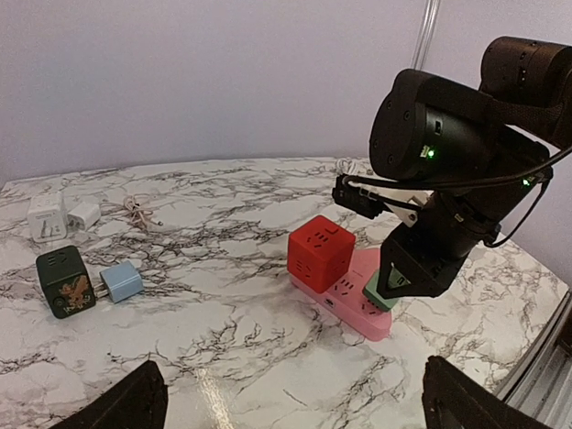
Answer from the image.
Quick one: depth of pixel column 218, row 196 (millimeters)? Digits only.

580

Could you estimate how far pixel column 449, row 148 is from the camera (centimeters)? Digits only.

15.5

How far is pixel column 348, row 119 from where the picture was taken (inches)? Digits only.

34.4

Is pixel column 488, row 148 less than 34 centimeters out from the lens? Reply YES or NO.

YES

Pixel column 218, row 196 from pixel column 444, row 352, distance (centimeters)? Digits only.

46.2

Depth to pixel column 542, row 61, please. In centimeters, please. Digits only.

12.8

